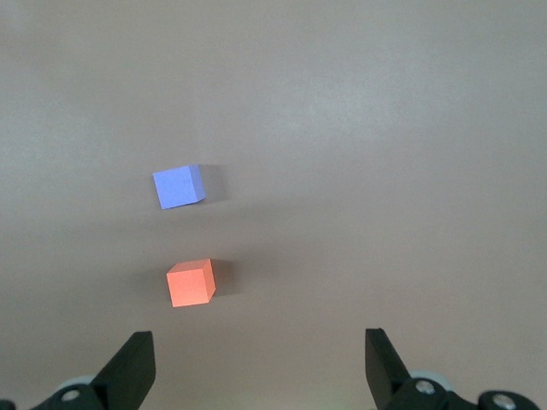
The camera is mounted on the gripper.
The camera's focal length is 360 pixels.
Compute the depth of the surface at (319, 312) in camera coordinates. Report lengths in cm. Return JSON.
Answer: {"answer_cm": 67.3}
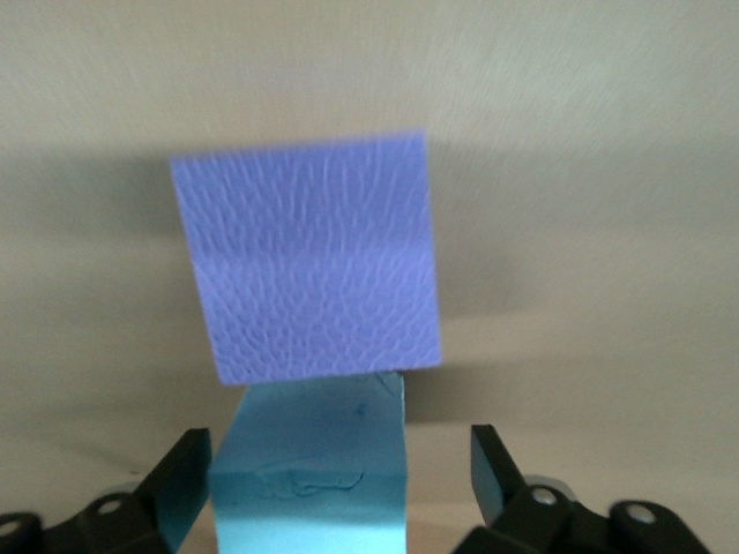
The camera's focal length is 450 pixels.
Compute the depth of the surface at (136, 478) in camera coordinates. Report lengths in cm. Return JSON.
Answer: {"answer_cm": 20.7}
